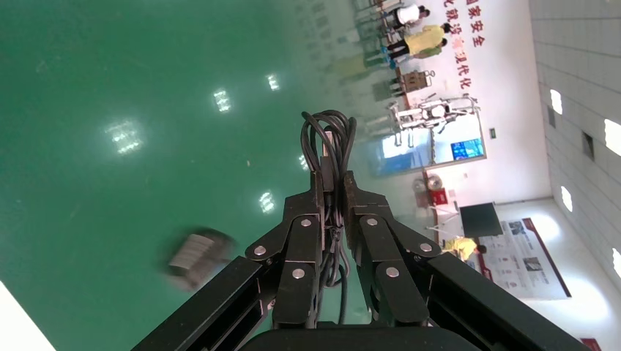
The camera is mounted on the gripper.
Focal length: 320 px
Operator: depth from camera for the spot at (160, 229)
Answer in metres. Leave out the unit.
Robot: 1.24
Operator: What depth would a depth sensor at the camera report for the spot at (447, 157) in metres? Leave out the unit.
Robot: 7.43
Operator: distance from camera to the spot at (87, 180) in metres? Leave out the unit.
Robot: 1.03
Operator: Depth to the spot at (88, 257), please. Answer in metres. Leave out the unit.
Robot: 0.99
